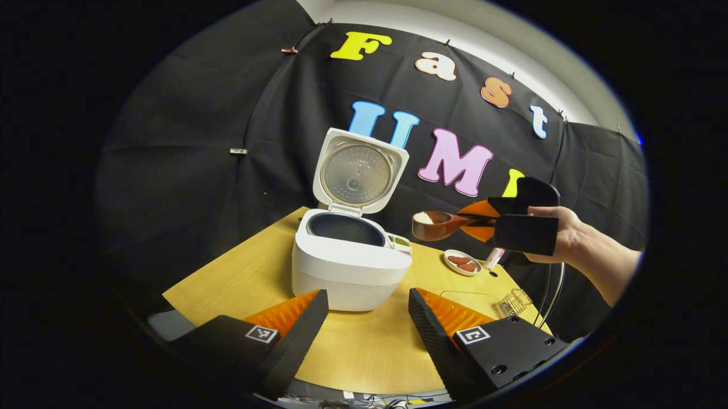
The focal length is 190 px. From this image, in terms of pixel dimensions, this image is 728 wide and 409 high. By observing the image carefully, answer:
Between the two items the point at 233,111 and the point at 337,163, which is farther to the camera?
the point at 233,111

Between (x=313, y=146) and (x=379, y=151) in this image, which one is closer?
(x=379, y=151)

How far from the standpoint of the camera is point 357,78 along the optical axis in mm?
730

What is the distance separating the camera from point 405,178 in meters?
0.86

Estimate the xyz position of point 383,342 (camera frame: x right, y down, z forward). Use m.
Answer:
(0.039, 0.326, 0.282)

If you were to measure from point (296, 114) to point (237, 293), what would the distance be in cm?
89.4

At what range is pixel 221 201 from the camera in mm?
734

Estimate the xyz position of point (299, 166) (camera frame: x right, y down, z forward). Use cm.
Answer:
(-32.0, -21.8, 87.2)

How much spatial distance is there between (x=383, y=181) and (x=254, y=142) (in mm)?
743

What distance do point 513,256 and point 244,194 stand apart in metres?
1.67

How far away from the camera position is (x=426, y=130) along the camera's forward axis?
0.78m

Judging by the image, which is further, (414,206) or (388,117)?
(414,206)

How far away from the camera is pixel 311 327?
0.10m

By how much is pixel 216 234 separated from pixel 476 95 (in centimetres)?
160.5

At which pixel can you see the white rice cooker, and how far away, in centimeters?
(347, 266), 28.7 centimeters

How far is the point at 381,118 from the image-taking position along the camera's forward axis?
0.79 m

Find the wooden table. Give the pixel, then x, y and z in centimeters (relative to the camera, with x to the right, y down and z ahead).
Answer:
(243, 278), at (-28.1, 19.5, 33.3)

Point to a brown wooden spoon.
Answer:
(433,224)

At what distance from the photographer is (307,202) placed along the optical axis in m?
0.92

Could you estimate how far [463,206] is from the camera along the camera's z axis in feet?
2.86
